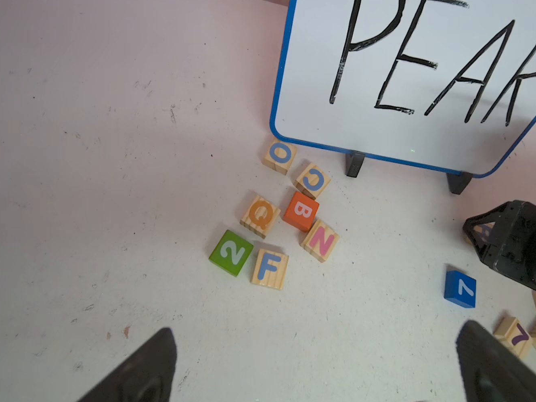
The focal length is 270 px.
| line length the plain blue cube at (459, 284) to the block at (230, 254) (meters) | 0.25 |
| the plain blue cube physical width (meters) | 0.03 |
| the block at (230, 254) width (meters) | 0.03 |
